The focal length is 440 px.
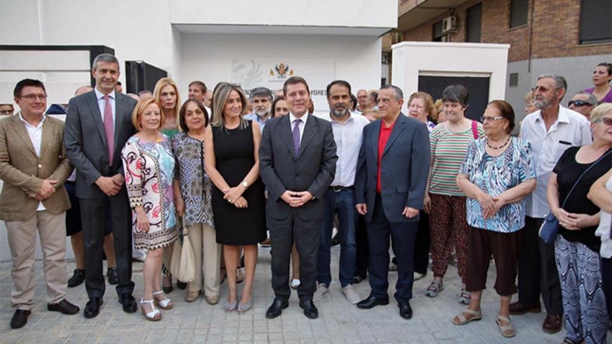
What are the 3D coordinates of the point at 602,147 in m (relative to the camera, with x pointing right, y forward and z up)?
(2.23, 3.34, 0.18)

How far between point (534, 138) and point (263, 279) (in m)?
3.22

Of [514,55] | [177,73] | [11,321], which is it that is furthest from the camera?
[514,55]

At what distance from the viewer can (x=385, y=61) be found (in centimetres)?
2769

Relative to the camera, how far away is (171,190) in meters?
4.27

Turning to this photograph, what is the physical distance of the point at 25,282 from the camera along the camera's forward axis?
4062mm

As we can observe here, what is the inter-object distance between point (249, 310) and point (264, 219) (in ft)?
2.95

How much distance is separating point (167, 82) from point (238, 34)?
616 cm

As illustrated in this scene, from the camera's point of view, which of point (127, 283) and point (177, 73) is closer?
point (127, 283)

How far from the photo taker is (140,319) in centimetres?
412

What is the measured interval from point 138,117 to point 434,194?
10.1 ft

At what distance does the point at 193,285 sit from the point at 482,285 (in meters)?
2.81

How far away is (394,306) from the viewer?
4.42 meters

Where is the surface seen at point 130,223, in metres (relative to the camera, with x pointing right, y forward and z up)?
(-1.71, 4.32, -0.50)

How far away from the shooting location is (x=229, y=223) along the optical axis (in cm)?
421

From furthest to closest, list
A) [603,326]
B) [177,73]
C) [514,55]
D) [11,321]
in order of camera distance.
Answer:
[514,55]
[177,73]
[11,321]
[603,326]

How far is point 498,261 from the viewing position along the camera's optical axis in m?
3.86

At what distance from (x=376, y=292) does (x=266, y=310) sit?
1.11 m

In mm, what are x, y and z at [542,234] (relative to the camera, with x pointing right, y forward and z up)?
(1946, 3643, -513)

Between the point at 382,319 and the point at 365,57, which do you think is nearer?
the point at 382,319

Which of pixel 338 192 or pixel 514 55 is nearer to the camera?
pixel 338 192

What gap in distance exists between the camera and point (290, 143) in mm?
4035

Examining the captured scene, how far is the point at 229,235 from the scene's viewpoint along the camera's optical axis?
422 centimetres
